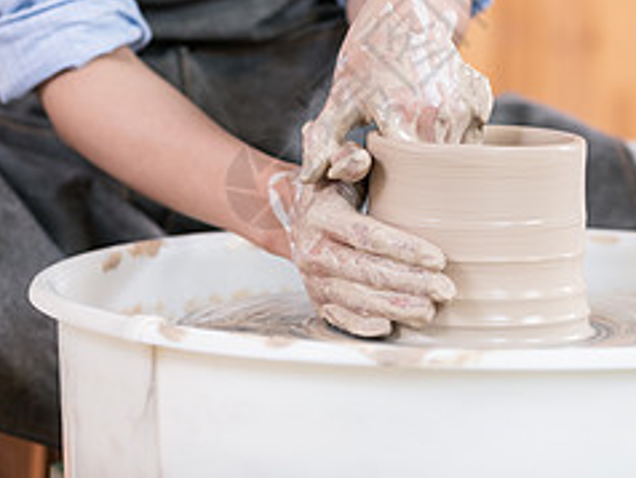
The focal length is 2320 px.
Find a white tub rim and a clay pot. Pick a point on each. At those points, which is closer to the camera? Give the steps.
White tub rim: at (463, 359), depth ~ 135.2 cm
Clay pot: at (495, 230), depth ~ 151.0 cm
Compare the depths: 135.2 < 151.0
Closer to the camera: white tub rim
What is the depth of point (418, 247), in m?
1.49
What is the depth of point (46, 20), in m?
1.76
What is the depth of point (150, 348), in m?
1.42
